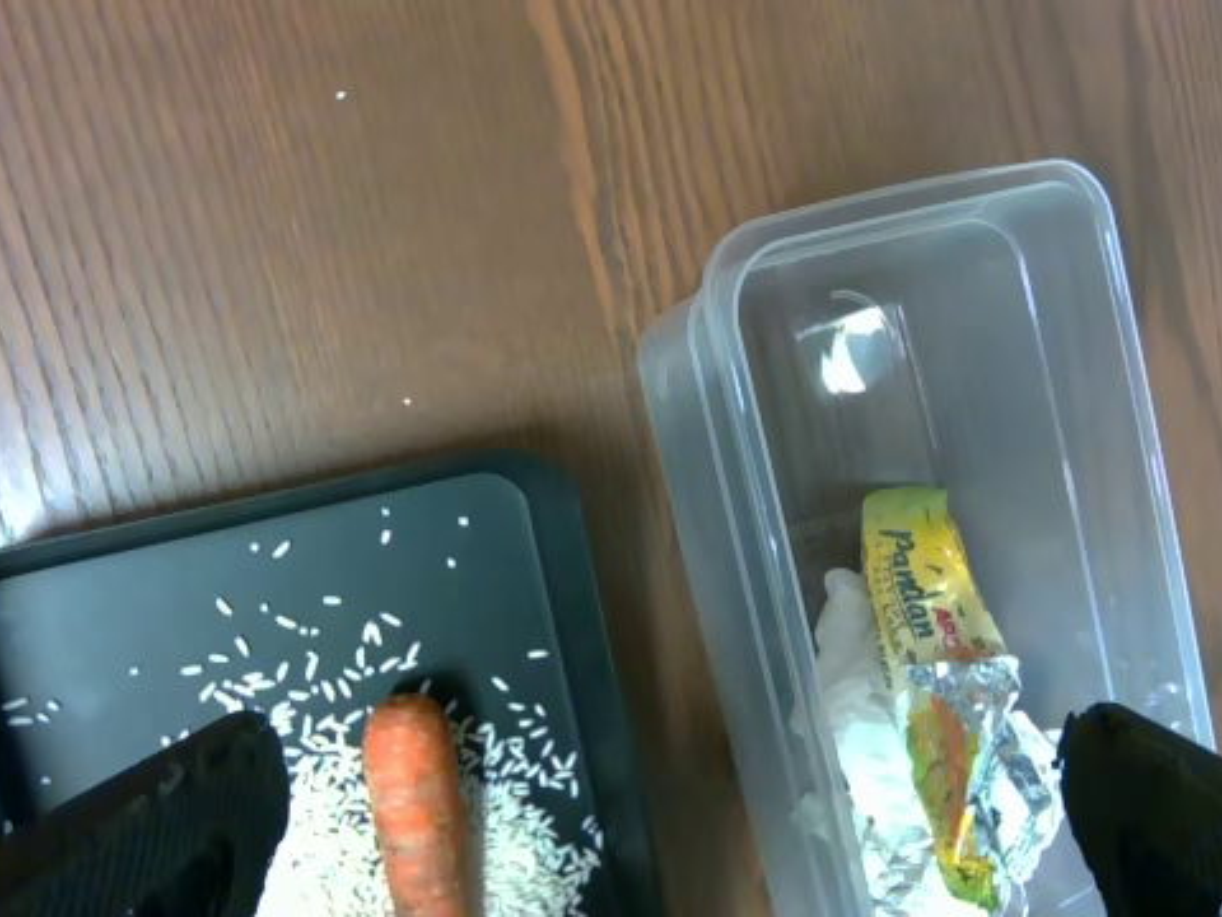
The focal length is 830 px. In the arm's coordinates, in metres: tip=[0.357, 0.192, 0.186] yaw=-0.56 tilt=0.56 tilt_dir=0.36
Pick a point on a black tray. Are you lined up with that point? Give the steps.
Black tray: pixel (19, 622)
Going straight down, the gripper lands at: (455, 550)
Error right in the image ≈ -0.125 m
Error up in the image ≈ -0.018 m
Image right, in the arm's axes = (cos(yaw), sin(yaw)) = (cos(-0.56), sin(-0.56)) = (0.847, -0.531)
Image up, in the arm's axes = (-sin(yaw), cos(yaw)) = (0.531, 0.847)
Move = error right · image right + error up · image up = -0.125 · (0.847, -0.531) + (-0.018) · (0.531, 0.847) = (-0.115, 0.051) m
New position = tip + move = (0.357, 0.192) + (-0.115, 0.051) = (0.242, 0.243) m
Distance to move = √((-0.115)² + 0.051²) = 0.126 m
Lined up (within 0.02 m)? 0.126 ≥ 0.02, so no
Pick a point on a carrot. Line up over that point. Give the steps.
Carrot: pixel (411, 762)
Going straight down, the gripper lands at: (455, 550)
Error right in the image ≈ -0.016 m
Error up in the image ≈ -0.061 m
Image right, in the arm's axes = (cos(yaw), sin(yaw)) = (cos(-0.56), sin(-0.56)) = (0.847, -0.531)
Image up, in the arm's axes = (-sin(yaw), cos(yaw)) = (0.531, 0.847)
Move = error right · image right + error up · image up = -0.016 · (0.847, -0.531) + (-0.061) · (0.531, 0.847) = (-0.046, -0.043) m
New position = tip + move = (0.357, 0.192) + (-0.046, -0.043) = (0.311, 0.149) m
Distance to move = √((-0.046)² + (-0.043)²) = 0.063 m
Lined up before the move (within 0.02 m)? 0.063 ≥ 0.02, so no
